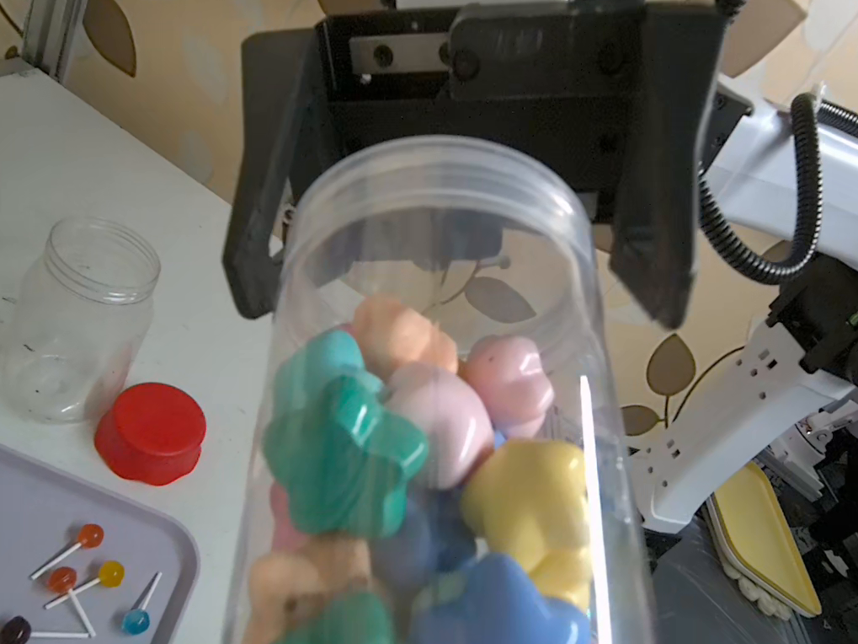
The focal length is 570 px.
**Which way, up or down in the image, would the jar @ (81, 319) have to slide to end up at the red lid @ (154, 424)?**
down

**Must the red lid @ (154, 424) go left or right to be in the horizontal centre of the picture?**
right

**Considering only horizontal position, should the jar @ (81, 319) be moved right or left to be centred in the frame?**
right

